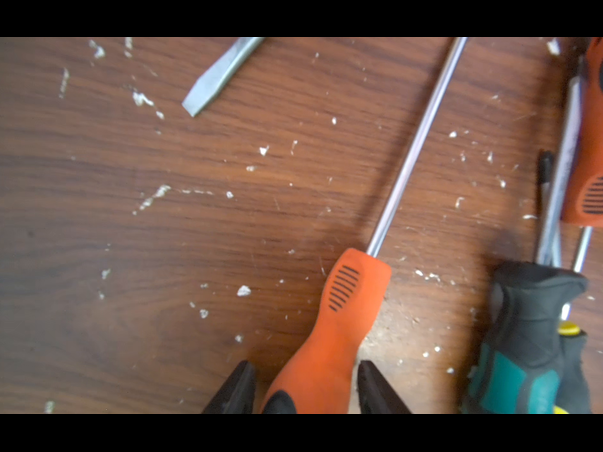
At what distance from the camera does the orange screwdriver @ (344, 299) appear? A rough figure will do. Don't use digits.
eight centimetres
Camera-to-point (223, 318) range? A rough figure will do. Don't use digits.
nine centimetres
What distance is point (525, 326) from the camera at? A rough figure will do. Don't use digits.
nine centimetres
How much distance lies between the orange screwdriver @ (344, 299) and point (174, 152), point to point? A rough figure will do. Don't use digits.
eight centimetres
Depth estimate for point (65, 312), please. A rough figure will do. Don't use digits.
eight centimetres
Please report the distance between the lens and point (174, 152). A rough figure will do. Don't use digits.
eight centimetres
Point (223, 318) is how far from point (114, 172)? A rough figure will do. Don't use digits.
seven centimetres
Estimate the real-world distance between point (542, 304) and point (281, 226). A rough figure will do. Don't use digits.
eleven centimetres
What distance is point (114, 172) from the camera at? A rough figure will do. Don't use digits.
eight centimetres
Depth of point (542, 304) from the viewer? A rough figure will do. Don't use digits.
nine centimetres
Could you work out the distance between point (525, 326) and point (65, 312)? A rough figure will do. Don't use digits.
nineteen centimetres
